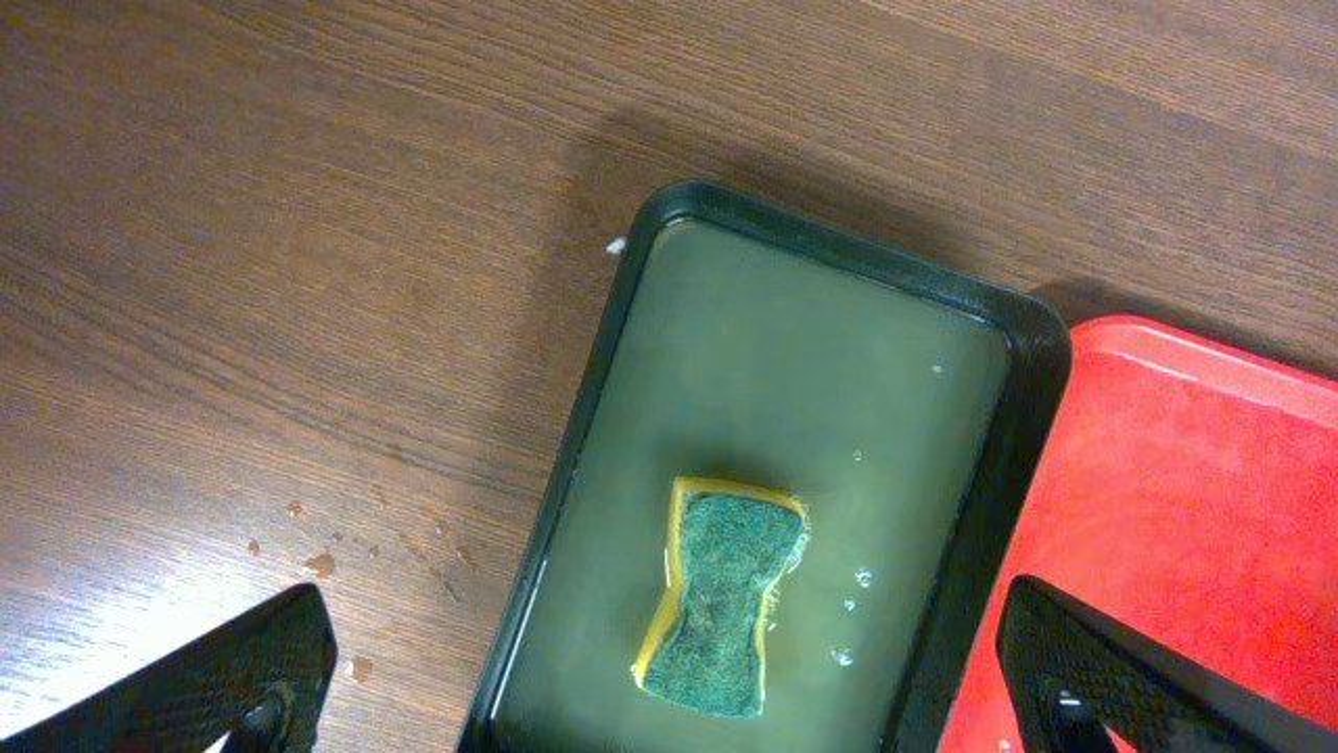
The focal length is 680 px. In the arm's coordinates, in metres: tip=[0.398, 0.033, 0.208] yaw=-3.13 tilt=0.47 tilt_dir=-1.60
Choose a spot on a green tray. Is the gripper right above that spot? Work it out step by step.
Green tray: pixel (607, 398)
Going straight down, the gripper lands at: (658, 461)
Gap right in the picture ≈ -0.024 m
Gap up in the picture ≈ 0.028 m
Picture right, in the arm's axes = (cos(yaw), sin(yaw)) = (cos(-3.13), sin(-3.13)) = (-1.000, -0.012)
Picture up, in the arm's axes = (-sin(yaw), cos(yaw)) = (0.012, -1.000)
Move = gap right * picture right + gap up * picture up = -0.024 * (-1.000, -0.012) + 0.028 * (0.012, -1.000) = (0.024, -0.028) m
Target = tip + move = (0.398, 0.033) + (0.024, -0.028) = (0.422, 0.005) m
Distance to move = sqrt(0.024^2 + (-0.028)^2) = 0.037 m
Lined up (within 0.02 m)? 0.037 >= 0.02, so no
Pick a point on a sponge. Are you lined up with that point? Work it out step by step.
Sponge: pixel (722, 597)
Going straight down, the gripper lands at: (658, 461)
Gap right in the picture ≈ 0.015 m
Gap up in the picture ≈ -0.017 m
Picture right, in the arm's axes = (cos(yaw), sin(yaw)) = (cos(-3.13), sin(-3.13)) = (-1.000, -0.012)
Picture up, in the arm's axes = (-sin(yaw), cos(yaw)) = (0.012, -1.000)
Move = gap right * picture right + gap up * picture up = 0.015 * (-1.000, -0.012) + (-0.017) * (0.012, -1.000) = (-0.015, 0.017) m
Target = tip + move = (0.398, 0.033) + (-0.015, 0.017) = (0.383, 0.050) m
Distance to move = sqrt((-0.015)^2 + 0.017^2) = 0.023 m
Lined up (within 0.02 m)? 0.023 >= 0.02, so no
